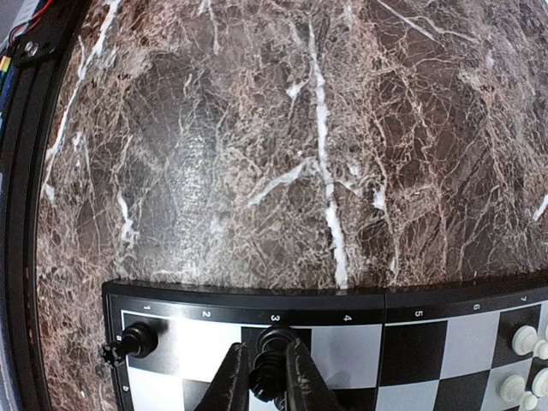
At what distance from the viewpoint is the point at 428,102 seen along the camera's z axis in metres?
0.14

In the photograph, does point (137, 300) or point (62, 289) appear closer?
point (137, 300)

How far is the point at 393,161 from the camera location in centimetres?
13.6

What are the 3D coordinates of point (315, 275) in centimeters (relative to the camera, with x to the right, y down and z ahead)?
(2.4, 3.3, 13.8)

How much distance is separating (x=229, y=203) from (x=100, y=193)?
8.2cm

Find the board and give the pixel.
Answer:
[411,342]

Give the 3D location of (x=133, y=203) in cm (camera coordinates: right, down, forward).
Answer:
(-7.5, -0.2, 15.4)

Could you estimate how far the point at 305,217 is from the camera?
0.461ft

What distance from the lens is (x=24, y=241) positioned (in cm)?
16.9

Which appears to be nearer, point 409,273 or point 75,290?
point 409,273

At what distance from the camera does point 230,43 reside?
154mm

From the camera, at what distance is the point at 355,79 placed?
0.14 meters

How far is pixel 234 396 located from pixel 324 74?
5.84 inches

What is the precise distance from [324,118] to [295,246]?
65 millimetres

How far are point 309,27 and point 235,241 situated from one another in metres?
0.13

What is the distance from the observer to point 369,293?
122 millimetres

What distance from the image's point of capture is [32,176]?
169 mm

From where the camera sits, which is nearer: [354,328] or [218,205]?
[354,328]
